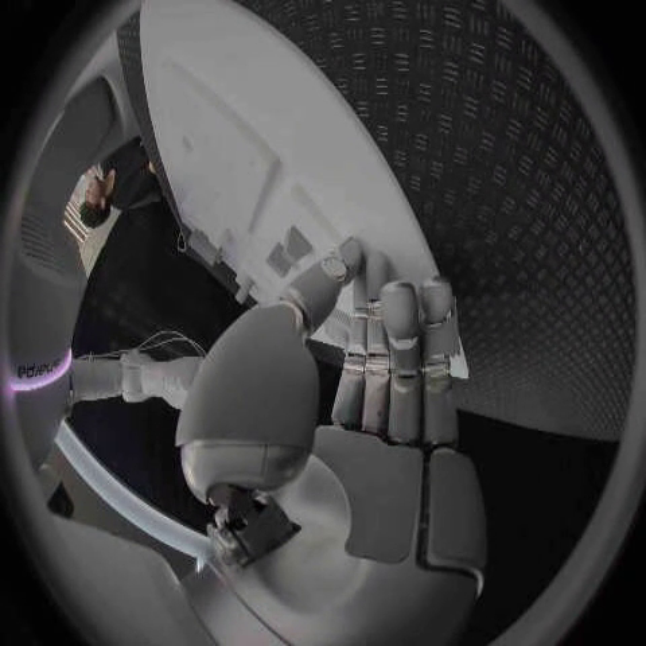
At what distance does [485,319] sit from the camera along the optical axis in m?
0.101

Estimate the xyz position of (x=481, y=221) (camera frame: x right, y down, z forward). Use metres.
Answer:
(0.073, -0.039, 0.063)

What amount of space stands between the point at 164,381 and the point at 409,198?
534 millimetres

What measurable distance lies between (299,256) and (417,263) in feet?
0.262

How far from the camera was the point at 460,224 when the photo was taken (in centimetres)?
7.1

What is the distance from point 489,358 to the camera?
0.406ft

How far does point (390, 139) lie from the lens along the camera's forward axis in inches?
2.44

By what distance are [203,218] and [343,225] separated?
19.5cm

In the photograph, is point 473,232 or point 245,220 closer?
point 473,232

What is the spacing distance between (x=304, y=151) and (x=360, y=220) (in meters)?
0.045

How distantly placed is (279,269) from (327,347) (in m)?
0.294

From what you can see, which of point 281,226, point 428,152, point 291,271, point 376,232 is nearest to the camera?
point 428,152

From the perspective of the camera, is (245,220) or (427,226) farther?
(245,220)

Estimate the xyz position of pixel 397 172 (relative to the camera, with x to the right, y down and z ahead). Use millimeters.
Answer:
(34, -58, 73)

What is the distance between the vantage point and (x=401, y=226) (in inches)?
3.56

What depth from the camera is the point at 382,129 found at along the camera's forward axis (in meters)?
0.060

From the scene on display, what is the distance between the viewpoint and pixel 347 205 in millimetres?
98

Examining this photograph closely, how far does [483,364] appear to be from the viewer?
134 millimetres

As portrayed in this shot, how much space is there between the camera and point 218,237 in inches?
8.29

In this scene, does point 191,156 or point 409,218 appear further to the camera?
point 191,156

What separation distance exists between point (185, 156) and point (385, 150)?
18.2 centimetres

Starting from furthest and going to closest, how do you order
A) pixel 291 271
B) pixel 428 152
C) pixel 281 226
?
1. pixel 291 271
2. pixel 281 226
3. pixel 428 152

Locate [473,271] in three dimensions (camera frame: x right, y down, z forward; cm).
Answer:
(8.5, -2.4, 8.4)
